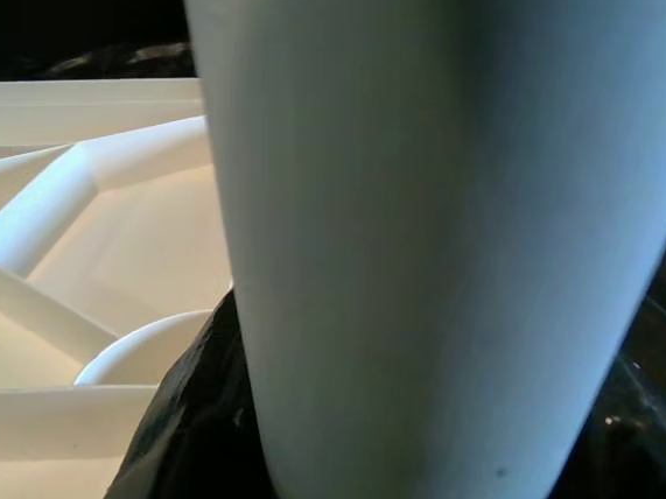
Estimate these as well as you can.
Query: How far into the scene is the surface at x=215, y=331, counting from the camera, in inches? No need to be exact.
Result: 3 in.
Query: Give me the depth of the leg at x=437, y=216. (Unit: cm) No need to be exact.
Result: 5 cm.
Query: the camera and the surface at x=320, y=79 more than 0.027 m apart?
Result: Yes.
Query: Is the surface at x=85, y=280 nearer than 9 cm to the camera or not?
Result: No.
